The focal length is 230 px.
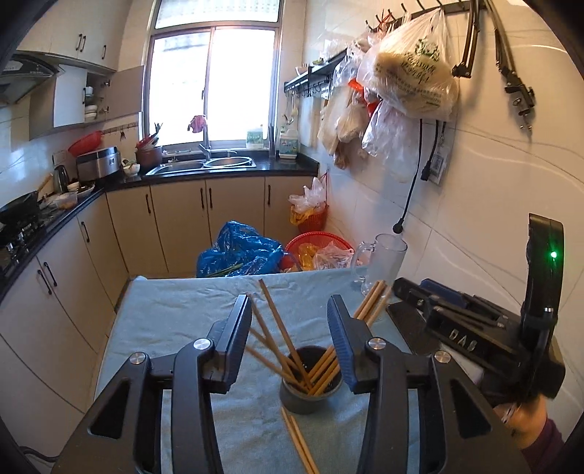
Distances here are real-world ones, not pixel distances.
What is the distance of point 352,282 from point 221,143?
163.6cm

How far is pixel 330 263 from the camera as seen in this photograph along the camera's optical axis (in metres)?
0.925

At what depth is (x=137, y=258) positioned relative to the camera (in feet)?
4.515

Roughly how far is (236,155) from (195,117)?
47.5cm

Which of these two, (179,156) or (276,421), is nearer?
(276,421)

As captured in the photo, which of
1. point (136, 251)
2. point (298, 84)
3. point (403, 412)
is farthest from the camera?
point (136, 251)

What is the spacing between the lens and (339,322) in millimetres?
98

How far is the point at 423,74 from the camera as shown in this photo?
0.330 metres

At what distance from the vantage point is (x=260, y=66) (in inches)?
57.22

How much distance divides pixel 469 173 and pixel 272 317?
59.1 cm

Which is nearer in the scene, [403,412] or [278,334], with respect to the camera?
[403,412]

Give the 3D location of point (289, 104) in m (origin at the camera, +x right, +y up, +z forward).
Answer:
(-0.003, 1.077, 1.513)

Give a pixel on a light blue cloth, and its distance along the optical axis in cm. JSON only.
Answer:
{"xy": [175, 328], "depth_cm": 39.5}

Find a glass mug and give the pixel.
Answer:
[383, 263]

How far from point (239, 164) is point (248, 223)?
0.401 meters

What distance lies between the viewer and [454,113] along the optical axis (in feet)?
1.314

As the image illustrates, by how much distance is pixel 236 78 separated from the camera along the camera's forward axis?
1.463 m

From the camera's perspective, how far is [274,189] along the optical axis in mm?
1395

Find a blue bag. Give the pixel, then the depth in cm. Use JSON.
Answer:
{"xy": [241, 252], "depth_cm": 87.4}

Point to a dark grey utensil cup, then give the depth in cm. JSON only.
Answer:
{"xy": [309, 397], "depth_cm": 22.9}

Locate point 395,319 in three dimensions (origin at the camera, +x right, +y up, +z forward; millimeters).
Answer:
(242, -176, 457)
